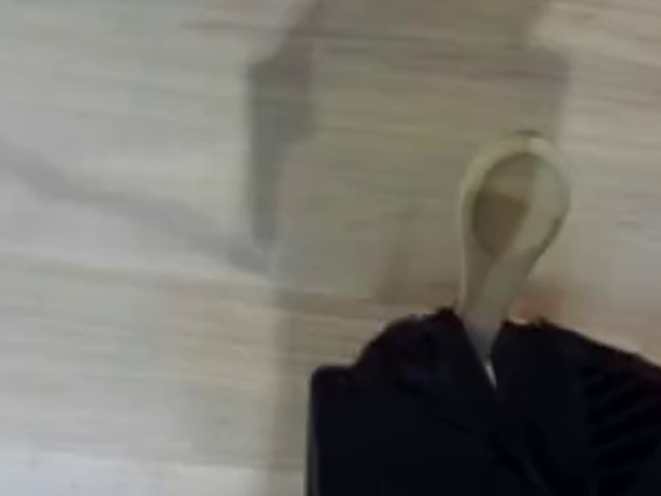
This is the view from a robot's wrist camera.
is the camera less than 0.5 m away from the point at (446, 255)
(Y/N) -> Y
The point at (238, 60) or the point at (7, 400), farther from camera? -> the point at (7, 400)
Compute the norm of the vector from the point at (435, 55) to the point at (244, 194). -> roughly 0.081 m
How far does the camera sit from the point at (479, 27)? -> roughly 0.268 m
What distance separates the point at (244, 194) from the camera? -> roughly 0.286 m
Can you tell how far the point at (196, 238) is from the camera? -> roughly 0.293 m
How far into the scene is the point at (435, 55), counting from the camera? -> roughly 0.272 m
